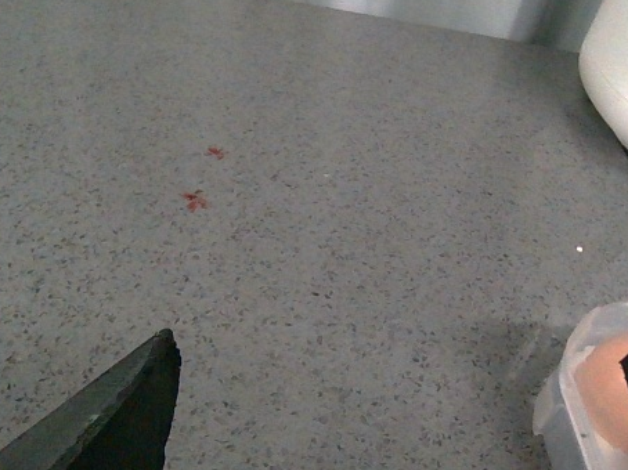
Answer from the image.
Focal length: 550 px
I'm trying to figure out if the point at 462,93 or the point at 555,151 is closer to the camera. Which?
(1) the point at 462,93 (2) the point at 555,151

2

I want to know how far the point at 296,264 is from the camera.
(1) 14.6 cm (2) 26.6 cm

2

How far into the scene is the point at 493,0, counting from the camera?
(1) 119.3 cm (2) 53.3 cm (3) 79.7 cm (4) 35.7 cm

2

Compute the norm of the vector from the point at 339,282 to the point at 192,141.
(1) 28.7 cm (2) 20.3 cm (3) 14.3 cm

3

For my depth test, please say which of the point at 60,242 and the point at 192,141 is the farther object.
(1) the point at 60,242 (2) the point at 192,141

2

What's the distance from my viewpoint to the point at 339,282?
(1) 26.0 cm (2) 12.1 cm (3) 55.6 cm (4) 119.1 cm

1

